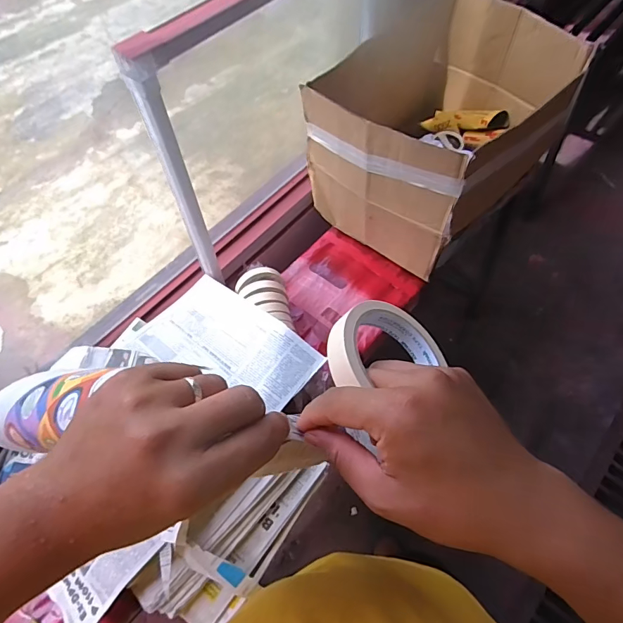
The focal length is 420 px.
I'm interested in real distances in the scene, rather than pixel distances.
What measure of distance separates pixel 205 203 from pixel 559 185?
5.748ft

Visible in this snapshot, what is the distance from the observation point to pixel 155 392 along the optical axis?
21.1 centimetres

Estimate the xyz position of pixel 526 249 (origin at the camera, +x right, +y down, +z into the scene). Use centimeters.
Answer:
(90.6, -25.9, 175.9)

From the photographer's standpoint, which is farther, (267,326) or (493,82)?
(493,82)

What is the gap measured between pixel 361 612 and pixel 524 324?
1.501 m

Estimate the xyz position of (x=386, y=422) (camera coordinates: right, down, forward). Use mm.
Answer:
(39, 57, 212)

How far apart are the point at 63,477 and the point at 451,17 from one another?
106.0cm

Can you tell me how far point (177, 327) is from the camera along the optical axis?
2.520 feet

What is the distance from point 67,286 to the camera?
5.779ft

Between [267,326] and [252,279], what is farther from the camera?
[252,279]

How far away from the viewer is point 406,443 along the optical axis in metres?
0.208

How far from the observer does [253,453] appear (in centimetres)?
21.1

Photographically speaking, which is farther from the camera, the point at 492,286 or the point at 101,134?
the point at 101,134

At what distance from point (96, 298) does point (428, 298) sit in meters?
1.329

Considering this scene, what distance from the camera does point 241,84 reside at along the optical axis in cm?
248.2

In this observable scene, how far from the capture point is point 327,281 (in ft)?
2.877

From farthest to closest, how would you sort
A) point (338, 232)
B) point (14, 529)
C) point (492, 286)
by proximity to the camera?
point (492, 286) > point (338, 232) > point (14, 529)

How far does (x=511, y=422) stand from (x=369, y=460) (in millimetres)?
1474

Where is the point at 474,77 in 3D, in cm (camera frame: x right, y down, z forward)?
(37.6, -54.0, 98.3)

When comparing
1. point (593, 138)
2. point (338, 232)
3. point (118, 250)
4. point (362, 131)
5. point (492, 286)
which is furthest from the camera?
point (593, 138)

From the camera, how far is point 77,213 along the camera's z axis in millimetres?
2012

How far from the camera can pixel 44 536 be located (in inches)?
8.15

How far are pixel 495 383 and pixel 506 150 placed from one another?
3.457ft
